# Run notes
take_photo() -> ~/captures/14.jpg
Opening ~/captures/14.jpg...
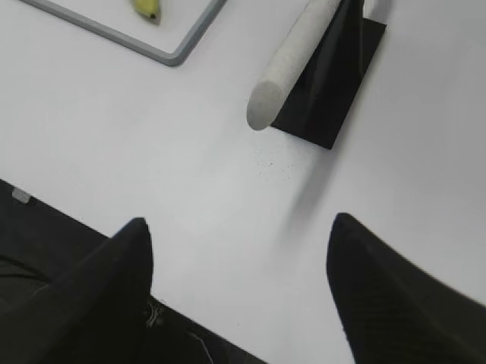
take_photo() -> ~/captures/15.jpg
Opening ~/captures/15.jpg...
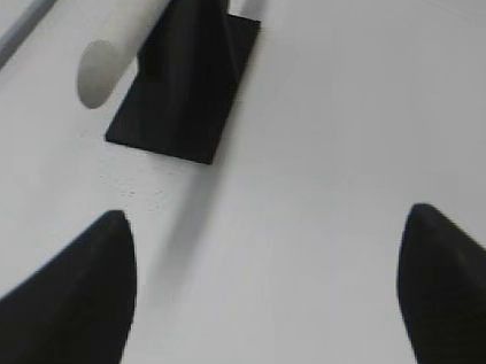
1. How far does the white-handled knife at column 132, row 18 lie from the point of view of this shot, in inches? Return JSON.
{"answer_in": 10.5}
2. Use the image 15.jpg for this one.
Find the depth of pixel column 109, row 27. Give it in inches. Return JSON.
{"answer_in": 10.2}
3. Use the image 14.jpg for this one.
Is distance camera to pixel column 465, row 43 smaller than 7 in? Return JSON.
{"answer": false}
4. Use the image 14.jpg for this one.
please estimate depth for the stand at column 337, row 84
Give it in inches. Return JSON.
{"answer_in": 14.3}
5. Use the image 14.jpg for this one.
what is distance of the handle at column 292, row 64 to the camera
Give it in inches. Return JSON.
{"answer_in": 8.3}
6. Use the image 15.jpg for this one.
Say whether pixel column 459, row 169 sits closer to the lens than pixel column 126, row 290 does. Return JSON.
{"answer": false}
